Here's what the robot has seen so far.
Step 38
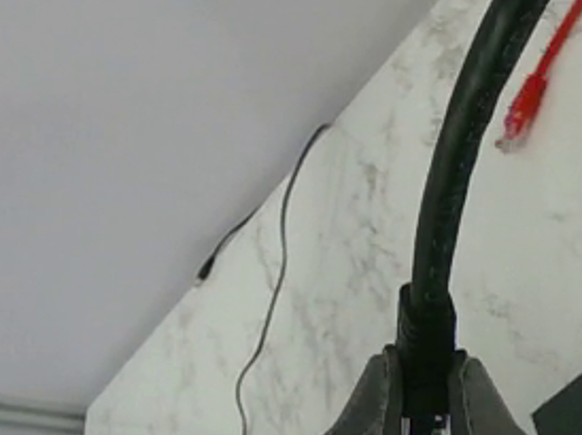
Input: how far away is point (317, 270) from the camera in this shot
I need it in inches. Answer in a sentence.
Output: That's 23.9 in.
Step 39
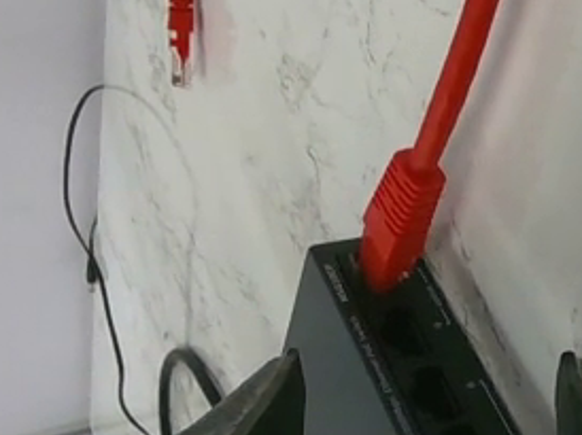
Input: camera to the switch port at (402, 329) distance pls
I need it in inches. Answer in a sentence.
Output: It's about 7.0 in away.
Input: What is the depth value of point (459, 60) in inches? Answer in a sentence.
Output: Point (459, 60) sits about 5.8 in away.
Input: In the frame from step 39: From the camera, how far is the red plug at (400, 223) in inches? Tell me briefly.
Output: Depth: 6.6 in.
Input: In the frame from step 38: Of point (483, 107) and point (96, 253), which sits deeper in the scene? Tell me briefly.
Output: Point (96, 253), I'd say.
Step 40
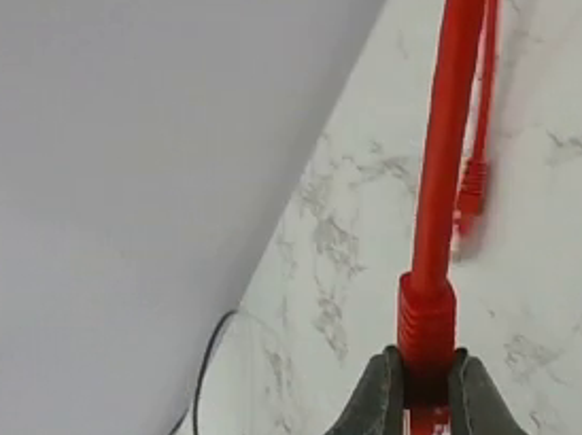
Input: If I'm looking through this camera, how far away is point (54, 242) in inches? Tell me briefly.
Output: Estimated at 21.7 in.
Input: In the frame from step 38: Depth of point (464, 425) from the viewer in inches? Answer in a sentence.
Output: That's 4.1 in.
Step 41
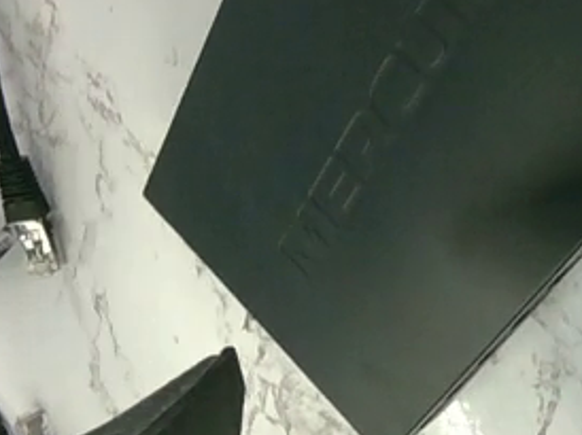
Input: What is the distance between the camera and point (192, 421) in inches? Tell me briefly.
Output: 4.8 in or so.
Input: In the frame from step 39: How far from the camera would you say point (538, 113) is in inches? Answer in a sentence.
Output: I'd say 5.7 in.
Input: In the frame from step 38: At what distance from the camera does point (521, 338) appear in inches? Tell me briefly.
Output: Approximately 15.3 in.
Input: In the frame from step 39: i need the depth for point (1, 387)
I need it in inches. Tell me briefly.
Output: Looks like 35.9 in.
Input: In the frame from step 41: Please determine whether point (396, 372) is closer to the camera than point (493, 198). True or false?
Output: False.
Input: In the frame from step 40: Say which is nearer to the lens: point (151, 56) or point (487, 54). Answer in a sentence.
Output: Point (487, 54) is closest.
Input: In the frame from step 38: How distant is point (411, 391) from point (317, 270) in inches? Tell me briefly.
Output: Roughly 18.5 in.
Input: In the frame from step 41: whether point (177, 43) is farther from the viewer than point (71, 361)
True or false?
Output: False.
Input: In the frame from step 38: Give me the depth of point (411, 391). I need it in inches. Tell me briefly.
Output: Depth: 5.4 in.
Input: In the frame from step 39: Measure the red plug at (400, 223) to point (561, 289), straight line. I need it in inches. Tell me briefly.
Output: Best guess: 1.4 in.
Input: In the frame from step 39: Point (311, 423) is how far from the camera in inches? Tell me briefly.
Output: Looks like 8.1 in.
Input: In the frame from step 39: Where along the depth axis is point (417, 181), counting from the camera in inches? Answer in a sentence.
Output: I'd say 6.4 in.
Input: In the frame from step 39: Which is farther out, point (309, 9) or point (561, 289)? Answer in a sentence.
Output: It would be point (309, 9).
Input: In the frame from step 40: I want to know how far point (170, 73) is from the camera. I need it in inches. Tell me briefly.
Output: 18.6 in from the camera.
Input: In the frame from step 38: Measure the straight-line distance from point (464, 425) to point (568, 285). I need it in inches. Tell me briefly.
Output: Estimated: 11.2 in.
